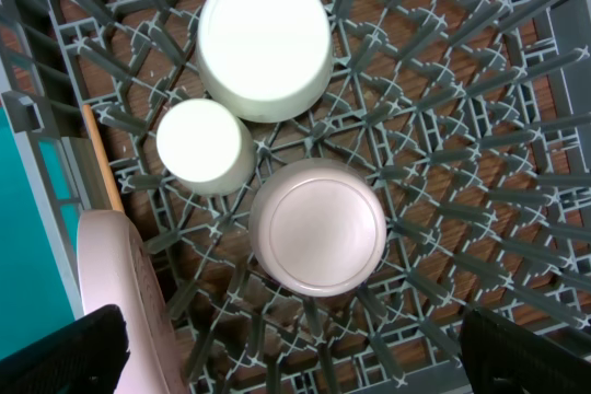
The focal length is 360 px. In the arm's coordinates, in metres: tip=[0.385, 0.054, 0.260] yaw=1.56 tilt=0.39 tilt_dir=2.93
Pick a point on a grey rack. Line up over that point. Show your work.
Grey rack: pixel (276, 340)
Where the gripper would land: (276, 231)
Offset right in the image ≈ 0.002 m
Offset up in the image ≈ -0.123 m
Image right, in the arm's axes = (cos(yaw), sin(yaw)) = (cos(1.56), sin(1.56)) = (0.011, 1.000)
Image up, in the arm's axes = (-sin(yaw), cos(yaw)) = (-1.000, 0.011)
Move = offset right · image right + offset up · image up = 0.002 · (0.011, 1.000) + (-0.123) · (-1.000, 0.011) = (0.123, 0.001) m
Target = tip + move = (0.385, 0.054) + (0.123, 0.001) = (0.508, 0.055) m
Distance to move = √(0.123² + 0.001²) = 0.123 m
Lined up already (within 0.02 m)? 0.123 ≥ 0.02, so no
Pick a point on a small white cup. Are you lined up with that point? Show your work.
Small white cup: pixel (203, 136)
Where the gripper would land: (276, 231)
Offset right in the image ≈ -0.050 m
Offset up in the image ≈ 0.067 m
Image right, in the arm's axes = (cos(yaw), sin(yaw)) = (cos(1.56), sin(1.56)) = (0.011, 1.000)
Image up, in the arm's axes = (-sin(yaw), cos(yaw)) = (-1.000, 0.011)
Move = offset right · image right + offset up · image up = -0.050 · (0.011, 1.000) + 0.067 · (-1.000, 0.011) = (-0.068, -0.049) m
Target = tip + move = (0.385, 0.054) + (-0.068, -0.049) = (0.317, 0.005) m
Distance to move = √((-0.068)² + (-0.049)²) = 0.084 m
Lined up (within 0.02 m)? 0.084 ≥ 0.02, so no
